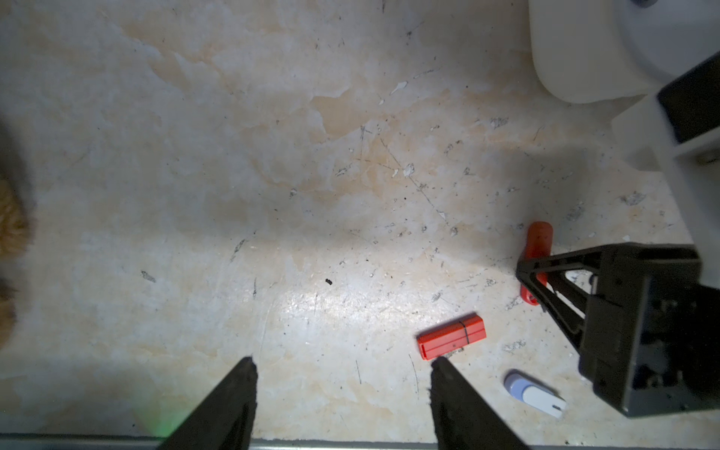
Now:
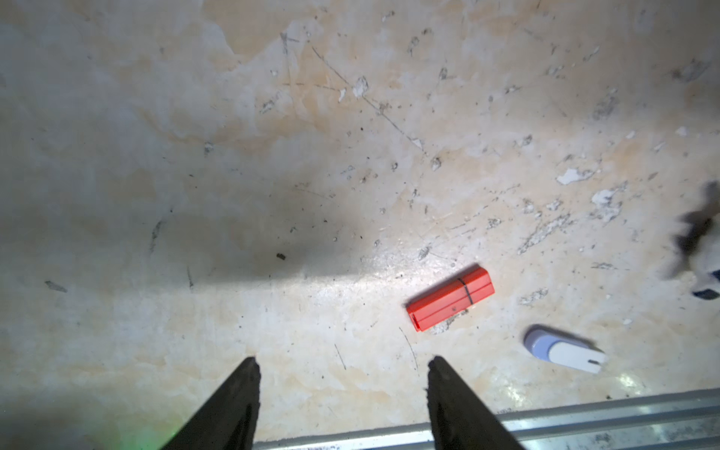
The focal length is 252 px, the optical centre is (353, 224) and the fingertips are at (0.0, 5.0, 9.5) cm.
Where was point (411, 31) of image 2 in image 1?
[449, 140]
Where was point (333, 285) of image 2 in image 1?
[364, 311]
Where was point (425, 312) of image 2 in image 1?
[431, 344]
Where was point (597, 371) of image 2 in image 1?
[559, 416]
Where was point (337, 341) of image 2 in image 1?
[358, 358]
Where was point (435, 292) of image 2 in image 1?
[440, 330]
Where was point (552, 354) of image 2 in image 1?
[525, 395]
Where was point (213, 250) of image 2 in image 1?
[278, 268]
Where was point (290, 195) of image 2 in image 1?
[345, 236]
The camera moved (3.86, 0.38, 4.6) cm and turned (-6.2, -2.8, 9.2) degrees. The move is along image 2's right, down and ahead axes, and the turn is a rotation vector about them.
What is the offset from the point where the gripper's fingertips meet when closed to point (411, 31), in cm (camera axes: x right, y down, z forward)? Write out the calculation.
In image 1: (449, 140)
Lens distortion: small, but non-square pixels can throw off triangulation
Depth by eye ≈ 13.2 cm
Right of the camera ≈ 3.1 cm
Down from the camera ≈ -9.5 cm
Offset = (right, down, depth) - fingertips = (3.1, -9.5, 13.2) - (0.0, 5.0, 9.5) = (3.1, -14.5, 3.7) cm
Is that point where the fingertips would close? no
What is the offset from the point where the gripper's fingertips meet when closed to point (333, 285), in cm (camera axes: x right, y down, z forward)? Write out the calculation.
In image 1: (364, 311)
Lens distortion: small
Corrected for the turn = (364, 311) rotated by (6.2, 2.8, -9.2) degrees = (387, 278)
Parallax in x = 387 - 333 = 54 px
Pixels from centre = 387 - 353 = 34 px
Depth = (focal length * move right - pixels from centre * move ahead) / parallax = (252 * 3.86 - 34 * 4.6) / 54 = (972.72 - 156.4) / 54 = 816.32 / 54 = 15.1 cm
Right of the camera ≈ -1.2 cm
Down from the camera ≈ 3.4 cm
Offset = (right, down, depth) - fingertips = (-1.2, 3.4, 15.1) - (0.0, 5.0, 9.5) = (-1.2, -1.6, 5.6) cm
Is that point where the fingertips would close? no
